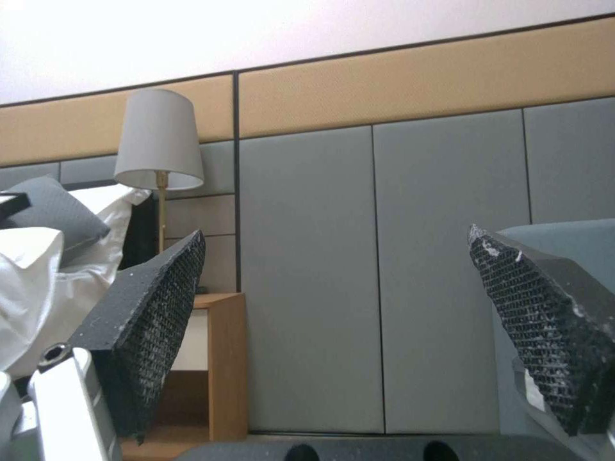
[request] Determine the distance from the surface at <393, 139> to the surface at <463, 404>.
Options: 206 mm | 398 mm | 770 mm | 1488 mm
[reply] 770 mm
[request] Distance, the surface at <163, 155> to the surface at <425, 292>?
Options: 679 mm | 1435 mm | 2087 mm | 987 mm
[reply] 987 mm
[request] How far is the surface at <129, 85> from me, looking through this camera?
Options: 1382 mm | 659 mm
[reply] 1382 mm
[request] Which one is more distant from the lens: the surface at <425, 292> or the surface at <91, 212>?
Options: the surface at <91, 212> | the surface at <425, 292>
[reply] the surface at <425, 292>
[request] 690 mm: is the surface at <463, 404> farther than that from the camera?
Options: Yes | No
[reply] Yes
[request] What's the camera depth reading for the surface at <350, 369>?
Options: 1187 mm | 745 mm
[reply] 1187 mm
